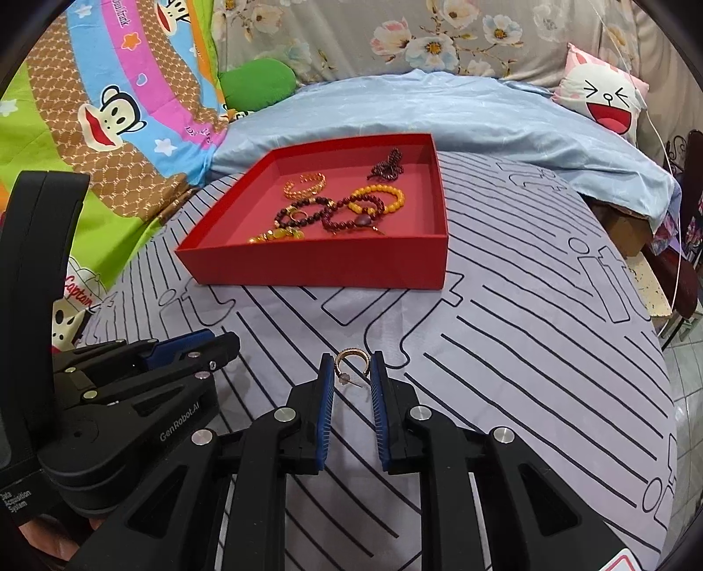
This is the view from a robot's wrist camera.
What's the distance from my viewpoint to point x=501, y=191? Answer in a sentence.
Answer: The image puts point x=501, y=191 at a depth of 11 inches.
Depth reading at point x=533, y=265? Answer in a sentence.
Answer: From where the picture was taken, point x=533, y=265 is about 8 inches away.
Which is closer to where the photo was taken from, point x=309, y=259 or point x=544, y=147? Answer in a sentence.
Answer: In this photo, of point x=309, y=259 and point x=544, y=147, the one closer to the camera is point x=309, y=259.
